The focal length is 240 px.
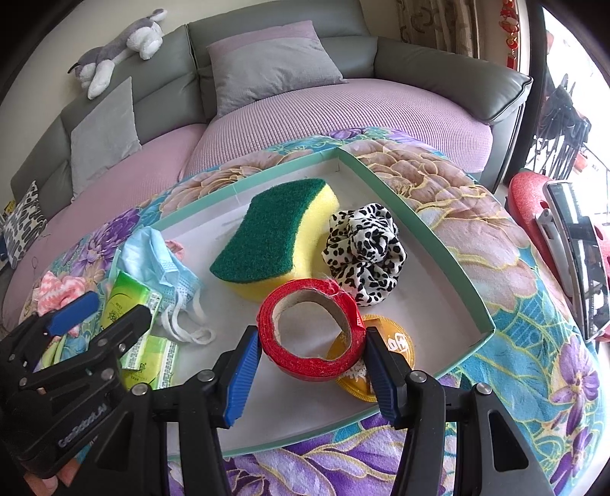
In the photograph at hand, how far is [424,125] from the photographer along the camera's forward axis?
0.393 metres

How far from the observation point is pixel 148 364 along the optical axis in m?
0.133

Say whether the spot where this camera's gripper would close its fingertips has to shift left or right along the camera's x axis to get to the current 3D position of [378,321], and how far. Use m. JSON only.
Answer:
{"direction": "right", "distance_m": 0.038}

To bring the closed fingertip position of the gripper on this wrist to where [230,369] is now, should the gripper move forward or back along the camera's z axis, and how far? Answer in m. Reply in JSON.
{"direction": "back", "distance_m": 0.049}

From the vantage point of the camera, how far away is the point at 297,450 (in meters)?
0.114

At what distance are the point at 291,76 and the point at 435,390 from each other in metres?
0.772

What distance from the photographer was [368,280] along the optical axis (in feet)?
0.464

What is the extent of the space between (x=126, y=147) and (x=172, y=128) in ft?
0.668

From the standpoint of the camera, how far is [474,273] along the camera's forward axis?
141mm

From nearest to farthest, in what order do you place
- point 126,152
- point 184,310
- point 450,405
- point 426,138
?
point 450,405, point 184,310, point 426,138, point 126,152

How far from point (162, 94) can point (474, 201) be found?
1.045 meters

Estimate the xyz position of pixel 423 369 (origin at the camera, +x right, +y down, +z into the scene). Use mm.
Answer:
(72, 63, 125)

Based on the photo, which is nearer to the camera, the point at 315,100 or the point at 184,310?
the point at 184,310

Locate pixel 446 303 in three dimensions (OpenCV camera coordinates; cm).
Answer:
(9.5, 2.4, 14.3)

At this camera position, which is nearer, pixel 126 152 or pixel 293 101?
pixel 293 101

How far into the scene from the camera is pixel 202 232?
233mm

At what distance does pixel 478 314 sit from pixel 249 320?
0.157 meters

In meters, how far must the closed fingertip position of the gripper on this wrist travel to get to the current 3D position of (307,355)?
0.025

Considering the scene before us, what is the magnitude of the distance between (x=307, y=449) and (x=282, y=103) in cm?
64.8

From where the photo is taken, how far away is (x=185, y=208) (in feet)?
0.732

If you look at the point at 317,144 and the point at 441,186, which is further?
the point at 317,144

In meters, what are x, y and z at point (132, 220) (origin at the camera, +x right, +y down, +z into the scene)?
(-0.288, -0.081, 0.298)

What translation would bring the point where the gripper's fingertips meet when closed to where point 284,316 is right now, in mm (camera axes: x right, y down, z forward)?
(-18, -4, 34)

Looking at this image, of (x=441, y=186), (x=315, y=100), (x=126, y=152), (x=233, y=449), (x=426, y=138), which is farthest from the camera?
(x=126, y=152)

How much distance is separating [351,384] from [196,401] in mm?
81

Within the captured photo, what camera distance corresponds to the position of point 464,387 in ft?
0.363

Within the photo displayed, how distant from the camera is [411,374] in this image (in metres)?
0.075
